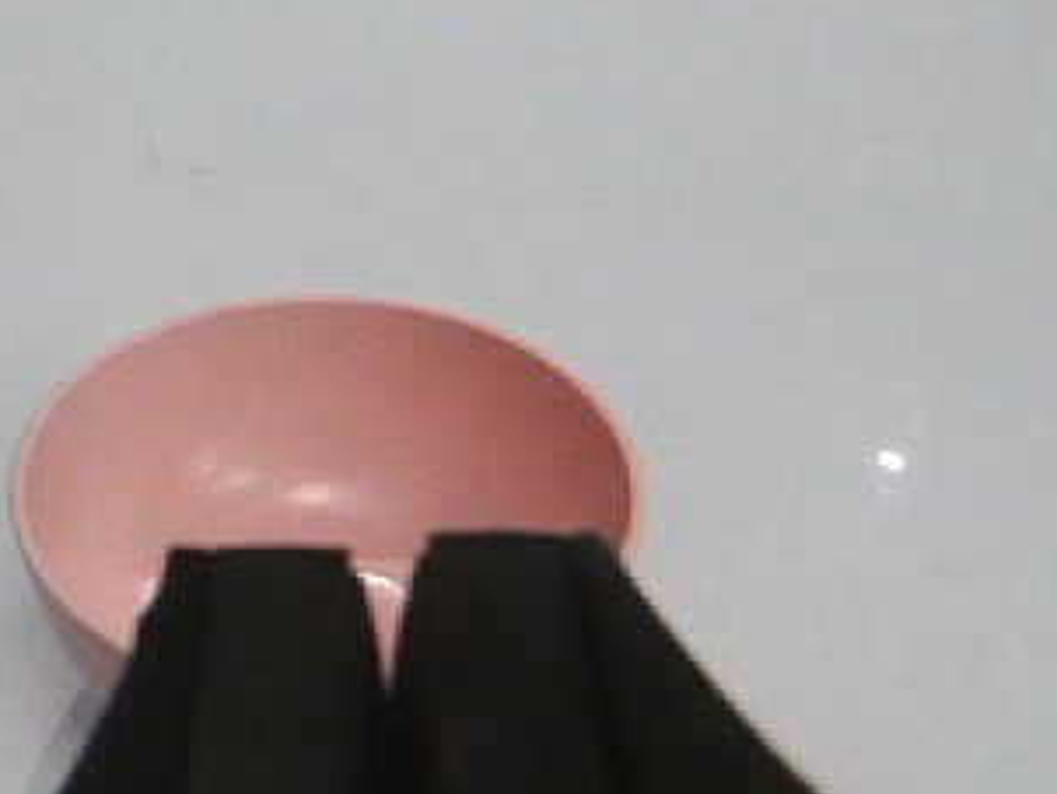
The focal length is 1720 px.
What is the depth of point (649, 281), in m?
0.54
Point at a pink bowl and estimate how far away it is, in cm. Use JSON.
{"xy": [351, 424], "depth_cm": 42.3}
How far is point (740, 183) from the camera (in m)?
0.60
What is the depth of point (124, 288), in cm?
52.7
